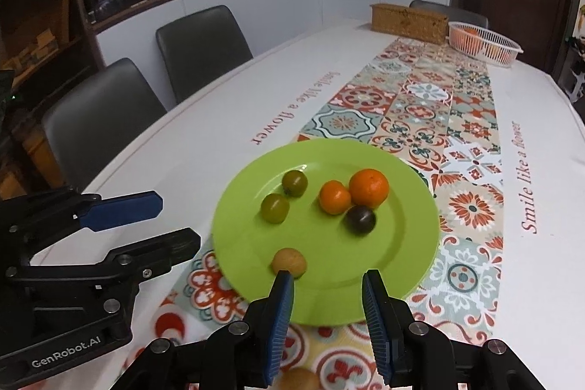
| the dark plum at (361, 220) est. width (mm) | 28 |
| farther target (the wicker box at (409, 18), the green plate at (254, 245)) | wicker box |
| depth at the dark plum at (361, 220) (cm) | 24.3 |
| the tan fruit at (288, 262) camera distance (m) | 0.214 |
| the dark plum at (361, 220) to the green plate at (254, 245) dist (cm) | 10.2 |
